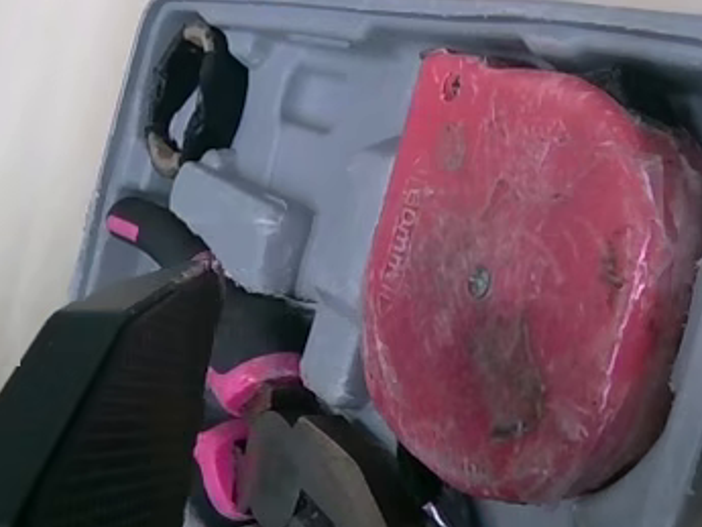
<question>Estimate the camera's range to the round pink tape measure at (544,265). Roughly is fine. Reply in plain English.</question>
<answer>Depth: 99 millimetres.</answer>
<question>How far off is pixel (696,304) from whoever took this picture? Roughly is fine. Reply in plain English.</question>
<answer>The depth is 85 millimetres.</answer>
<question>Which is nearer to us in this shot, pixel (251,218) or pixel (11,407)? Reply in plain English.</question>
<answer>It looks like pixel (11,407) is nearer.</answer>
<question>Roughly how far is pixel (367,133) from the round pink tape measure at (544,265) in the actual scene? Roughly is fine. Reply in plain English.</question>
<answer>Best guess: 57 millimetres.</answer>
